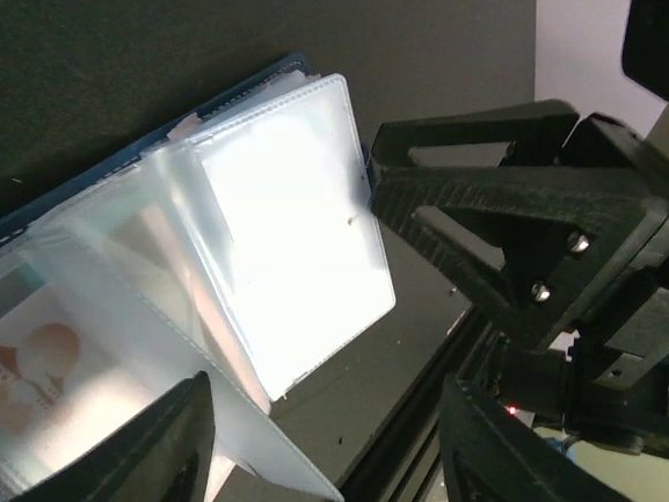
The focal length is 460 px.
Operator: Of point x=286, y=101 and point x=577, y=138, which lies nearer to the camera?
A) point x=286, y=101
B) point x=577, y=138
Robot: A)
Operator: Work out how much farther point x=369, y=36 lies from the camera than point x=107, y=361 does.
A) 2.8 cm
B) 10.9 cm
C) 5.6 cm
Robot: B)
Operator: Need depth of point x=601, y=211 from the camera.
A) 31.9 cm
B) 8.2 cm
C) 12.9 cm
D) 20.3 cm
Robot: C)
Operator: Check if point x=419, y=223 is closer to camera than point x=564, y=386.
A) No
B) Yes
Robot: B)
Operator: what is distance between point x=419, y=223 and point x=107, y=361
A) 70.1 cm
B) 19.2 cm
C) 36.7 cm
D) 10.1 cm
Robot: D)
